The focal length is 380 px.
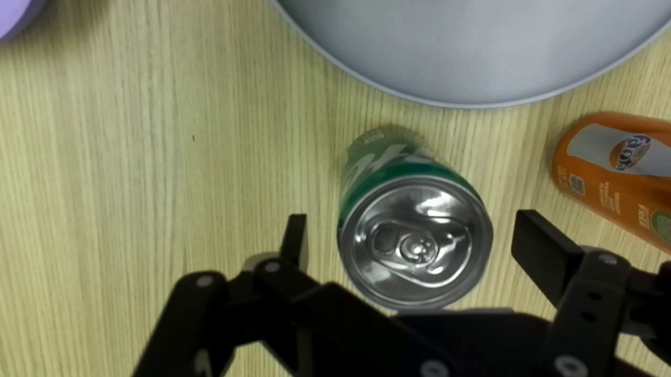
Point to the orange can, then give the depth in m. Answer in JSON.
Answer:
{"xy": [610, 175], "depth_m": 0.189}

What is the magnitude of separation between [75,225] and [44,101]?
0.075 m

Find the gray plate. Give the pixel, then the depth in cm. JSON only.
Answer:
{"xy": [466, 52], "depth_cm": 20.9}

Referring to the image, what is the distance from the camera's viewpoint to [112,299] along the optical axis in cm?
25.2

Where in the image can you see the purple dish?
(13, 13)

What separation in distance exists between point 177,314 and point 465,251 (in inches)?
3.88

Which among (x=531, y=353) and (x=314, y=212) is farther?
(x=314, y=212)

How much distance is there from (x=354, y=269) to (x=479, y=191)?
0.399ft

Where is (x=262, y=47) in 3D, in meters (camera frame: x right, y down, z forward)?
(-0.041, -0.077, 0.210)

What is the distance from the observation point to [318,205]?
23.6 centimetres

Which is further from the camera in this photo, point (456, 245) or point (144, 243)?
point (144, 243)

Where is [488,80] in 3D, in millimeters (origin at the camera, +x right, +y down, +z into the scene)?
(83, -60, 212)

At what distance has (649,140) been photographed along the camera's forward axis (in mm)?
180

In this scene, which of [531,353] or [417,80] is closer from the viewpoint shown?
[531,353]

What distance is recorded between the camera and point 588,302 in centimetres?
9.2

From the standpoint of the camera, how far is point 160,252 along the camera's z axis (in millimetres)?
244

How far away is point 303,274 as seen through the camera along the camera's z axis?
0.112 m

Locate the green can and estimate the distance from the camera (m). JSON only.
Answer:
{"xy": [411, 228], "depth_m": 0.140}

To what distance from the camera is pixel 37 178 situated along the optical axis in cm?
22.9

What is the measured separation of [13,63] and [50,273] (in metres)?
0.128

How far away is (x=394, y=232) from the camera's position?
0.462 feet
